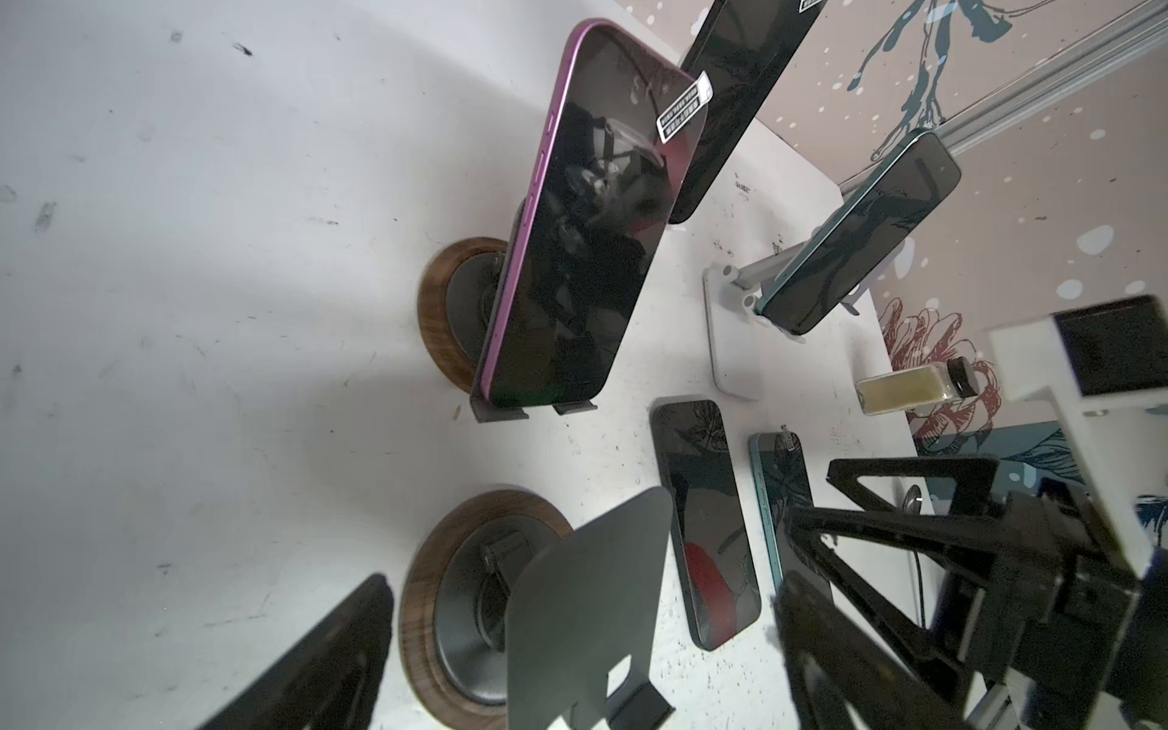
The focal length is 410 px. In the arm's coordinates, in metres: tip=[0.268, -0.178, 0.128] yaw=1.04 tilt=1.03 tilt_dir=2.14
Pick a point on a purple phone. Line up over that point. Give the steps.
Purple phone: pixel (587, 253)
Where the gripper would land: (540, 582)
Offset right in the picture ≈ 0.025 m
Offset up in the picture ≈ 0.115 m
Picture right, in the arm's axes = (cos(yaw), sin(yaw)) = (cos(1.04), sin(1.04)) = (0.506, 0.862)
Picture up, in the arm's axes = (-sin(yaw), cos(yaw)) = (-0.862, 0.506)
Move = offset right × picture right + offset up × picture up = 0.025 × (0.506, 0.862) + 0.115 × (-0.862, 0.506) = (-0.086, 0.080) m
Target = tip + move = (0.268, -0.178) + (-0.086, 0.080) = (0.182, -0.098) m
Length of the move = √((-0.086)² + 0.080²) = 0.117 m
Lined up to begin with (within 0.02 m)? 0.117 ≥ 0.02, so no
